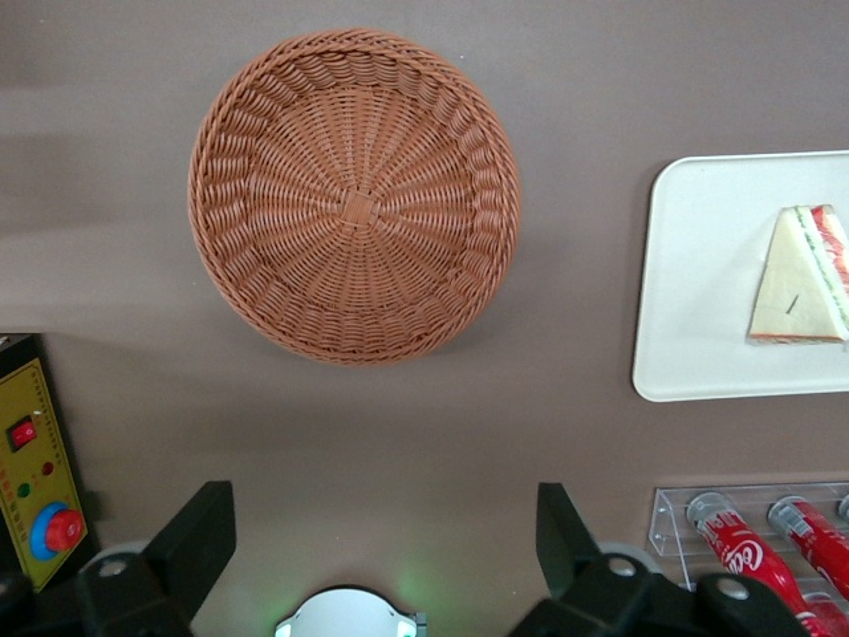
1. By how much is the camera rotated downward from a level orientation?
roughly 71 degrees
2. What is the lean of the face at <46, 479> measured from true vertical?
roughly 1 degree
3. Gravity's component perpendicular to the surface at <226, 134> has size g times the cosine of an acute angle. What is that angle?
roughly 59 degrees
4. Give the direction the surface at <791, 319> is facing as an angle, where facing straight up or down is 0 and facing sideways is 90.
roughly 85 degrees
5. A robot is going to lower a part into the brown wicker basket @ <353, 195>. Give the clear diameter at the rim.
roughly 27.5 cm
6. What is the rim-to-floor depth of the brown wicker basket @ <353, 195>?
roughly 4.9 cm
